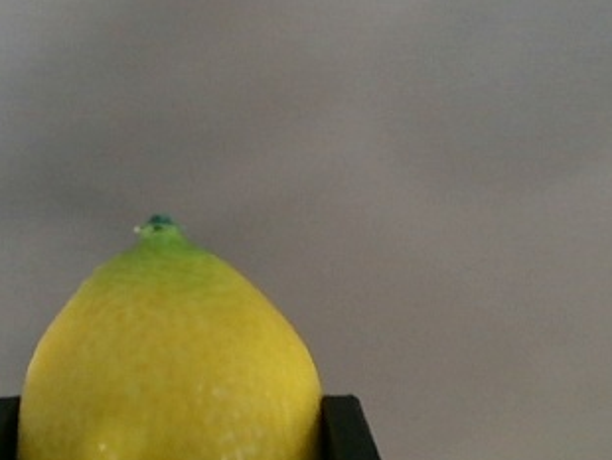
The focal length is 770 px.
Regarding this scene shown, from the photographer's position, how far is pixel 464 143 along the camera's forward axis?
0.934 feet

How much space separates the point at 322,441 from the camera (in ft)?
0.498

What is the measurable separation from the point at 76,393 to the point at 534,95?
0.675 feet

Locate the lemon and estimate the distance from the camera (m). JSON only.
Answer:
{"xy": [168, 439], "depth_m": 0.120}

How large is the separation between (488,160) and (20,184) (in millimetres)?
178

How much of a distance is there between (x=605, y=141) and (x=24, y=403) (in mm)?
227

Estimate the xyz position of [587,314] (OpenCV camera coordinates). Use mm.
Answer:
(110, 32, 320)

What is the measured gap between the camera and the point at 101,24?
26.1cm

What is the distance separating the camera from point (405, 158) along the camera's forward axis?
28.7 centimetres

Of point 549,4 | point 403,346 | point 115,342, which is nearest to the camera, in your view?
point 115,342

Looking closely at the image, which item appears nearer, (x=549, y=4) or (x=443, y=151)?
(x=549, y=4)

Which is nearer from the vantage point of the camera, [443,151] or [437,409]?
[443,151]

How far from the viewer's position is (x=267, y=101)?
27.6 cm

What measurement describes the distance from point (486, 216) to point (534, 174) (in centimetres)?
2.3

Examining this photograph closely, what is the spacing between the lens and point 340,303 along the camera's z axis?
0.316m

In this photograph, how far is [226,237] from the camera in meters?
0.302

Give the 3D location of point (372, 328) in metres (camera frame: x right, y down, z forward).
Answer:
(0.026, 0.039, 0.322)

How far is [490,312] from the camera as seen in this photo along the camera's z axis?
31.9 cm
